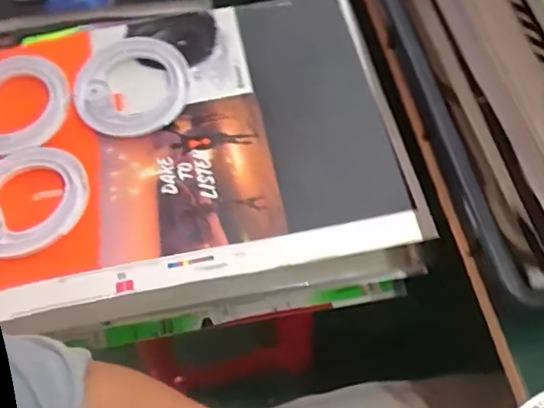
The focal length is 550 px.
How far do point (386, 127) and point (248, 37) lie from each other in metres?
0.22

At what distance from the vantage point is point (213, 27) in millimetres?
683

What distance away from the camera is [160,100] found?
24.77 inches

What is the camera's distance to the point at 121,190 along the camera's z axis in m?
0.58

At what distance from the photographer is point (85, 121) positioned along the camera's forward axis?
2.000ft

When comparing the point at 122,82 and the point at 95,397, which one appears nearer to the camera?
the point at 95,397

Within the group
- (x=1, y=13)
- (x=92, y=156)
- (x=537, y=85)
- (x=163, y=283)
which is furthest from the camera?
(x=1, y=13)

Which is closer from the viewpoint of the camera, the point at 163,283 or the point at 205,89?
the point at 163,283

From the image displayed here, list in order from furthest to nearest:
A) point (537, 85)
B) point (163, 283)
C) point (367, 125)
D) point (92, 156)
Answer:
point (367, 125) → point (92, 156) → point (163, 283) → point (537, 85)

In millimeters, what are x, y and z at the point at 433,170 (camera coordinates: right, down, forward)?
(166, -34, 561)

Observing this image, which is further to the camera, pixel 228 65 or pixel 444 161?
pixel 228 65

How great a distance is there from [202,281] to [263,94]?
0.35 metres

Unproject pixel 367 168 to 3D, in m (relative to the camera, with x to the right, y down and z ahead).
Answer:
(0.137, -0.051, 0.782)

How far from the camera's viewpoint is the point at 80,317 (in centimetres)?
52.2

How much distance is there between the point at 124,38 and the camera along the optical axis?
0.65 metres

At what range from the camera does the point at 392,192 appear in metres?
0.79

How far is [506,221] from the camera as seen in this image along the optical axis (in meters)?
0.47

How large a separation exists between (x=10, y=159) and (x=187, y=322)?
0.27m

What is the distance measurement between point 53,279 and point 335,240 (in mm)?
272

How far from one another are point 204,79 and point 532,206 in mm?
389

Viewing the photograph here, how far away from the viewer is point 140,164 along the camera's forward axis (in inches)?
23.53

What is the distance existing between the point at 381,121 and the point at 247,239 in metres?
0.29

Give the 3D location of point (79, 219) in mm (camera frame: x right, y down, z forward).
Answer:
(-196, 16, 557)
